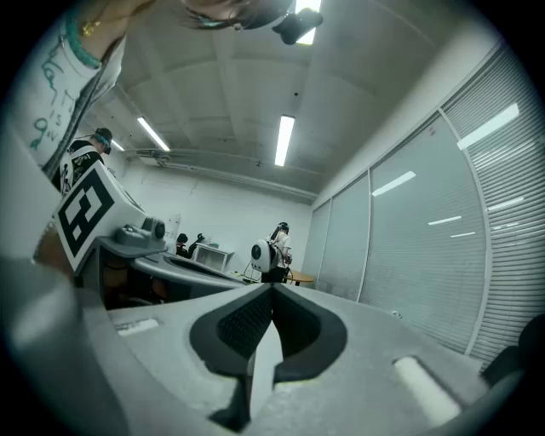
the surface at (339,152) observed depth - 250 cm.
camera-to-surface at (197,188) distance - 359 cm.
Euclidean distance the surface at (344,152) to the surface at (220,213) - 336 cm.
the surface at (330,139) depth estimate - 242 cm.
